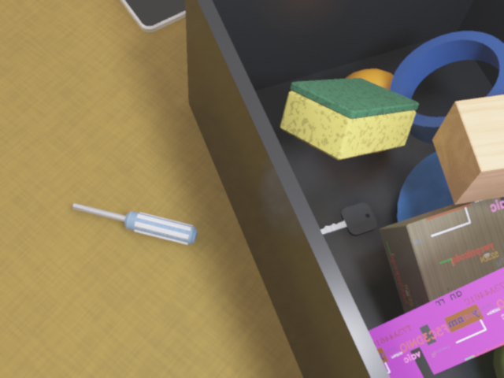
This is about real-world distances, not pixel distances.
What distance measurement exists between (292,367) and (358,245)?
120 mm

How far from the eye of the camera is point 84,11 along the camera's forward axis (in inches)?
25.80

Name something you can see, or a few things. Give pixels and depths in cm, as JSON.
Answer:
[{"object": "screwdriver", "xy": [149, 224], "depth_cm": 54.2}, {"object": "key", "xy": [354, 220], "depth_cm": 56.7}]

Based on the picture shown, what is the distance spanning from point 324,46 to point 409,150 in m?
0.13

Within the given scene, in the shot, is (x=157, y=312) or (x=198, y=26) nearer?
(x=198, y=26)

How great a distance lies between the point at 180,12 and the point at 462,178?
1.133 ft

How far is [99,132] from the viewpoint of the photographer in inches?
23.43

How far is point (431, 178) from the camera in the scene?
0.58m

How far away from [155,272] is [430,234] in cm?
22.6

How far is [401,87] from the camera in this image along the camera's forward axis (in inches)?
20.58

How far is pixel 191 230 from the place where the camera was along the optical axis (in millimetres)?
542

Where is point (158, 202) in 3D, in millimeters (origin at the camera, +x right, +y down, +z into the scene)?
(-82, 12, 568)

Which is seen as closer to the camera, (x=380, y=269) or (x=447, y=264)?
(x=447, y=264)

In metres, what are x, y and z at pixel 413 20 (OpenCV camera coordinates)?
(0.154, -0.162, 0.620)

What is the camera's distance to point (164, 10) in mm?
652

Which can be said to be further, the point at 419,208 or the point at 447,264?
the point at 419,208

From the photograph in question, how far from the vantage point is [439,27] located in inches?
25.65

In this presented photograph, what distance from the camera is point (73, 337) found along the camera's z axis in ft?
1.68
